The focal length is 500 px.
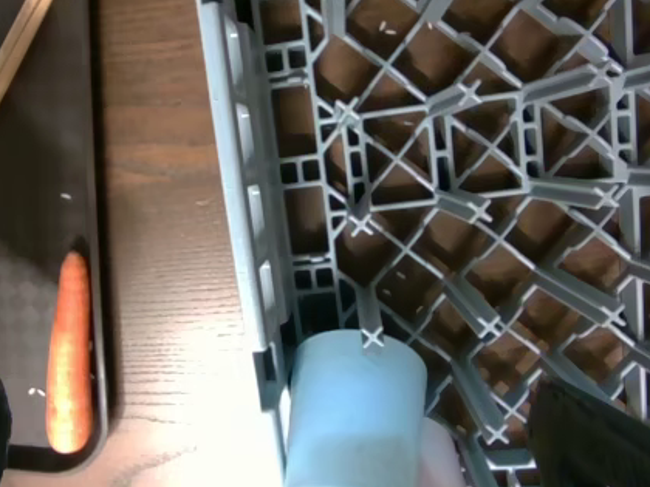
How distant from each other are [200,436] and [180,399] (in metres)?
0.031

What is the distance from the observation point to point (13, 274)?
33.7cm

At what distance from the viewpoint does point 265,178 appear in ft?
0.851

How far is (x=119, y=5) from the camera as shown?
30.6 centimetres

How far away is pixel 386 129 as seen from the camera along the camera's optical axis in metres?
0.303

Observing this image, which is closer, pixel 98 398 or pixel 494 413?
pixel 494 413

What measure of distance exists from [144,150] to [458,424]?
0.273 meters

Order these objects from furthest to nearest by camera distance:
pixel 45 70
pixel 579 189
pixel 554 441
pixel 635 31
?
1. pixel 45 70
2. pixel 635 31
3. pixel 579 189
4. pixel 554 441

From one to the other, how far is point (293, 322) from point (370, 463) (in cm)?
10.2

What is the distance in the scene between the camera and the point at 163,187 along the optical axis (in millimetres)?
325

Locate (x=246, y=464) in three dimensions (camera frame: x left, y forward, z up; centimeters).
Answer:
(5.6, 35.7, -15.8)

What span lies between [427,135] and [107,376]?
27.2 cm

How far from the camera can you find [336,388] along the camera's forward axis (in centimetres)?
25.1

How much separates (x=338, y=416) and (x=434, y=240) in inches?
5.14

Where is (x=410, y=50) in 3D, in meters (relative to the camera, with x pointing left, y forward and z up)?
(-0.050, 0.297, 0.113)

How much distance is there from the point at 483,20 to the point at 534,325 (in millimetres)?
186

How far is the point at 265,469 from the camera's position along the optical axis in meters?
0.357

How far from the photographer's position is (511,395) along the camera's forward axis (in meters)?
0.321

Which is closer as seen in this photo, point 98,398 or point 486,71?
point 486,71

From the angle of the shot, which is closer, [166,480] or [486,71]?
[486,71]

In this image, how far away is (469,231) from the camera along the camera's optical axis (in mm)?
319

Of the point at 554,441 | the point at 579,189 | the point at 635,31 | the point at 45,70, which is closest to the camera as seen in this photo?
the point at 554,441

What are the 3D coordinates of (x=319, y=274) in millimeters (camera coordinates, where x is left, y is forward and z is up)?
(4, 318, -19)
